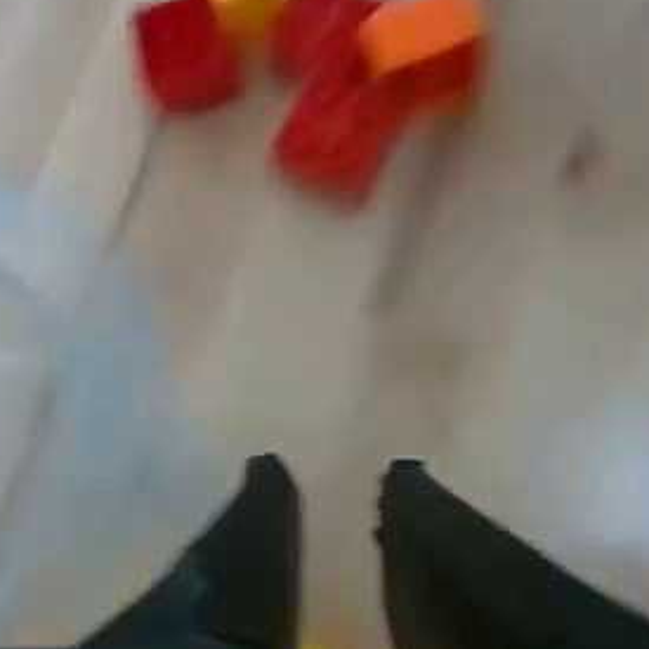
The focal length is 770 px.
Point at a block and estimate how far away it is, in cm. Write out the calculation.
Pixel: (187, 53)
Opposite edges: (167, 1), (205, 107)
Span in pixels = √((205 - 167)² + (107 - 1)²) = 113 px
True span ≈ 3.7 cm
Depth = focal length · true span / span in pixels = 770 · 3.7 / 113 = 25.2 cm
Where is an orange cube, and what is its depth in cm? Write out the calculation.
Pixel: (423, 31)
Opposite edges: (371, 71), (486, 35)
Span in pixels = √((486 - 371)² + (71 - 35)²) = 121 px
True span ≈ 3.4 cm
Depth = focal length · true span / span in pixels = 770 · 3.4 / 121 = 21.6 cm
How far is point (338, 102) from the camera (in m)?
0.236
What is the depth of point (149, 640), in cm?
5.9
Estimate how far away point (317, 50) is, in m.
0.245
